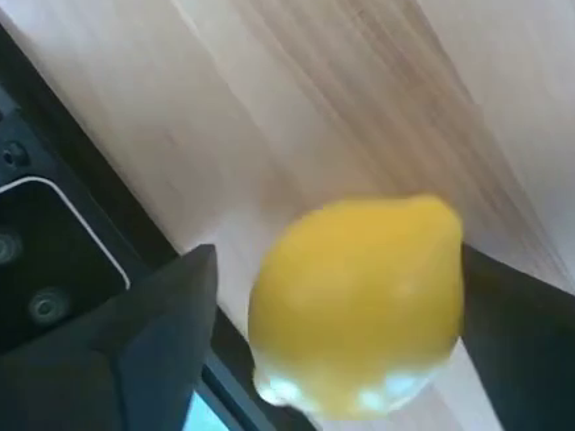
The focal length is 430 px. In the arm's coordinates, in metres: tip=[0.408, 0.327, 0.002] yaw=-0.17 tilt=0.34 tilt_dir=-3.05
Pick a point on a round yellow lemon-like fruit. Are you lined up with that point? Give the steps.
Round yellow lemon-like fruit: pixel (356, 298)
Where the gripper would land: (344, 267)
Gap right in the picture ≈ 0.005 m
Gap up in the picture ≈ 0.004 m
Picture right, in the arm's axes = (cos(yaw), sin(yaw)) = (cos(-0.17), sin(-0.17)) = (0.986, -0.169)
Picture up, in the arm's axes = (-sin(yaw), cos(yaw)) = (0.169, 0.986)
Move = gap right × picture right + gap up × picture up = 0.005 × (0.986, -0.169) + 0.004 × (0.169, 0.986) = (0.006, 0.003) m
Target = tip + move = (0.408, 0.327) + (0.006, 0.003) = (0.414, 0.330) m
Distance to move = √(0.006² + 0.003²) = 0.007 m
Lined up (within 0.02 m)? 0.007 < 0.02, so yes
